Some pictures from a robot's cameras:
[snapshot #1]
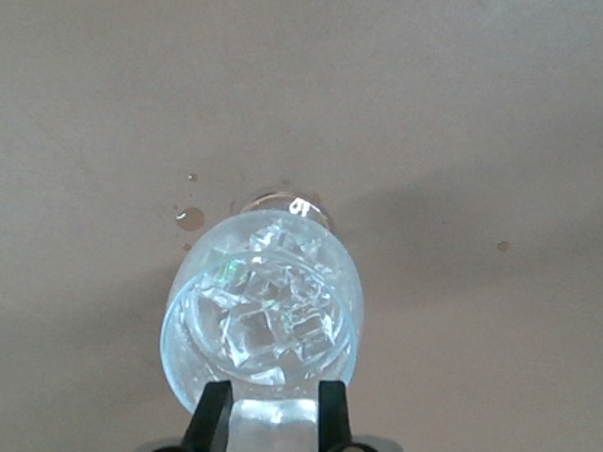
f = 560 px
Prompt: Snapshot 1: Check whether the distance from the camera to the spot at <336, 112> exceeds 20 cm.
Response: Yes

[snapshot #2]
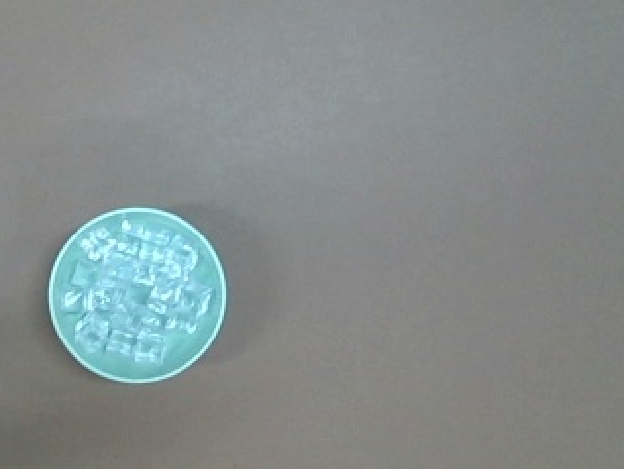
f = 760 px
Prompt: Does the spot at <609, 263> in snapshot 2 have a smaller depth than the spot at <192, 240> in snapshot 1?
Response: No

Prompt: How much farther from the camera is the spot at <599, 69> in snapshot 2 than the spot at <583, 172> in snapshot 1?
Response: 32.0 cm

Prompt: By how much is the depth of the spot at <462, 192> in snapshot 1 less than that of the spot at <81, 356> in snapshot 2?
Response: 19.5 cm

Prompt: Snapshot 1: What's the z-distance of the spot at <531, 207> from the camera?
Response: 37.0 cm

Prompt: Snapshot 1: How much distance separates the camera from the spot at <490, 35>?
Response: 35.5 cm

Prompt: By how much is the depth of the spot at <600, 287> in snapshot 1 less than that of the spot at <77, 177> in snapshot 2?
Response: 22.7 cm

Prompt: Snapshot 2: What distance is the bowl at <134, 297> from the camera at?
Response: 58.5 cm

